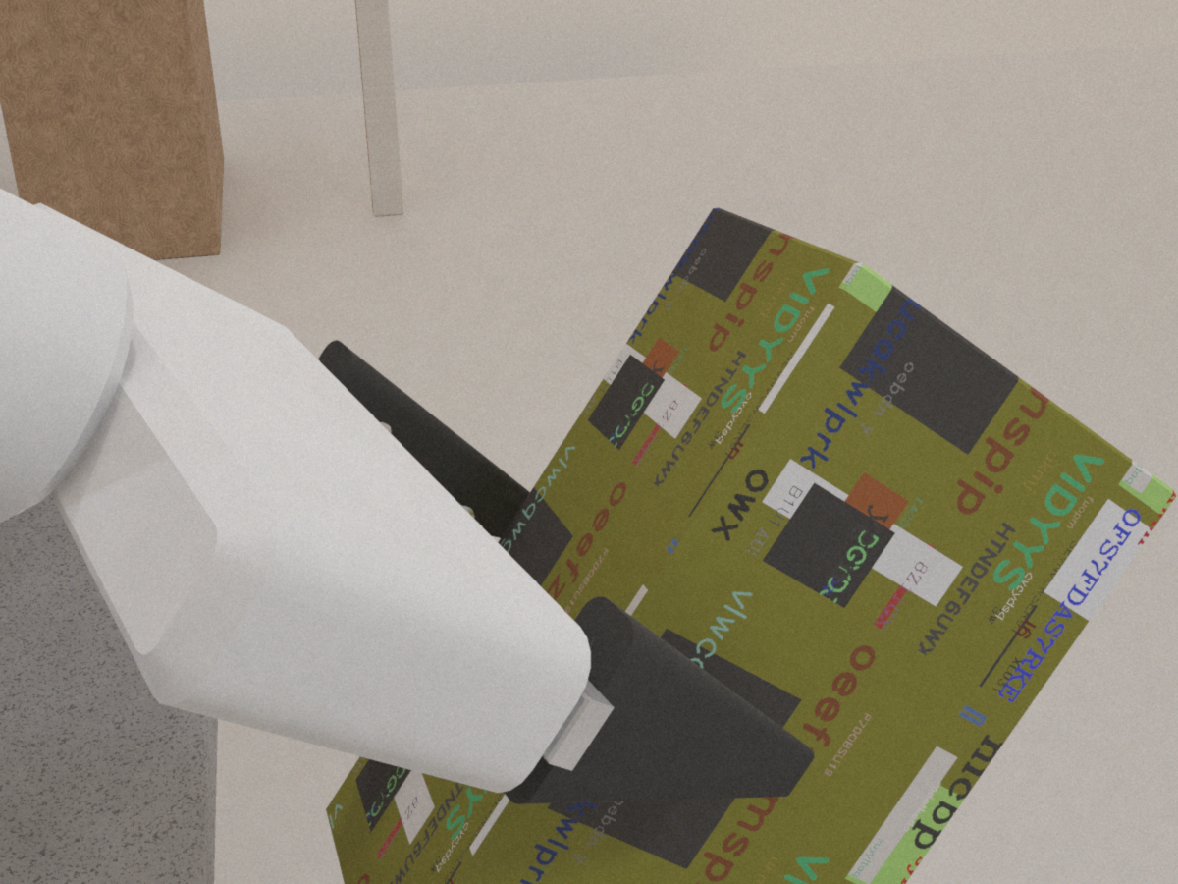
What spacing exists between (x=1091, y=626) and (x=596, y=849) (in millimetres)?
1529

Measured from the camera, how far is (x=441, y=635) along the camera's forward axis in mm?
175

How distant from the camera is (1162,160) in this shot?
11.713 feet

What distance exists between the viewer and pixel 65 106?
2782mm

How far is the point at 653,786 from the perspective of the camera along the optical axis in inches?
8.93

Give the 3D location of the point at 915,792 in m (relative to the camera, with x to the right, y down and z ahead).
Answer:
(0.069, 0.074, 0.295)

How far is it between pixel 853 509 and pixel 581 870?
0.089m

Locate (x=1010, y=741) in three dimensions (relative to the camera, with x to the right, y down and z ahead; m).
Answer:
(0.448, 0.318, 1.480)

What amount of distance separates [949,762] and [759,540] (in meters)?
0.073

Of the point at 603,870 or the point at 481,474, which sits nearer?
the point at 603,870

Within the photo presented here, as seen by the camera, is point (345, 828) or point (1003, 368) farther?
point (345, 828)

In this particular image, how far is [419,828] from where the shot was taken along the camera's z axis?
28.9 cm

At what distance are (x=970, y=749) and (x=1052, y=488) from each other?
0.059 metres

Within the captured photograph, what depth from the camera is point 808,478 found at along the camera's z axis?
0.864ft

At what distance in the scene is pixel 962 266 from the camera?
285.2 cm

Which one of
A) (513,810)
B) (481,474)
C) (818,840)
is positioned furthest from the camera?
(481,474)

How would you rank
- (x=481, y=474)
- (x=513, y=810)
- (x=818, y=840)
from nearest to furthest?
(x=513, y=810) → (x=818, y=840) → (x=481, y=474)

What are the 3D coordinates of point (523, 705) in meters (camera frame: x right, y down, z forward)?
(-0.009, 0.036, 0.188)

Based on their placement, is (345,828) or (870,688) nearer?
(870,688)

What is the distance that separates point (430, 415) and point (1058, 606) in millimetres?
139

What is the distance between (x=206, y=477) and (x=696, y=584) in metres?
0.118

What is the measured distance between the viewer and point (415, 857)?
0.284 meters

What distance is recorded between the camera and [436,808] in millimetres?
287
